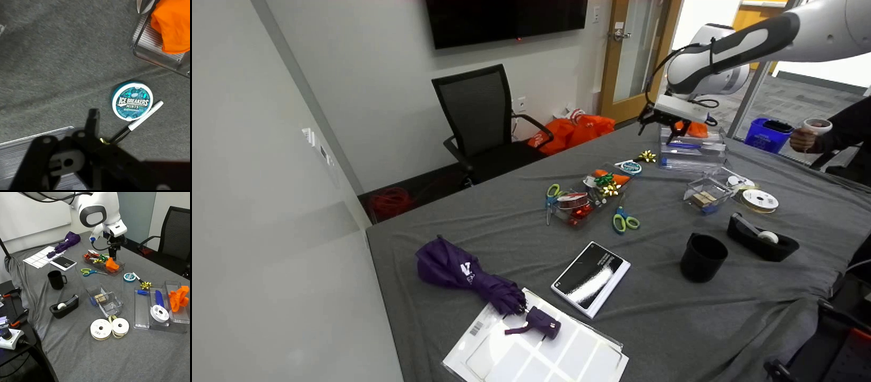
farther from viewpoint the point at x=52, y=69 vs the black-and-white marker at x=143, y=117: The black-and-white marker at x=143, y=117.
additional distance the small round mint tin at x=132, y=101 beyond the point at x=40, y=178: 27.0 centimeters.
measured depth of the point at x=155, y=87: 36.6 centimeters.
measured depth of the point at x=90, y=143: 10.7 centimeters.
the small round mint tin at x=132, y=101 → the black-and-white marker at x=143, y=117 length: 5.1 centimeters.
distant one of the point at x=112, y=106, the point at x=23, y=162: The point at x=112, y=106.
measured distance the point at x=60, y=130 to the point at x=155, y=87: 20.1 centimeters.
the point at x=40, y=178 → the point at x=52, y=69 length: 26.1 centimeters.
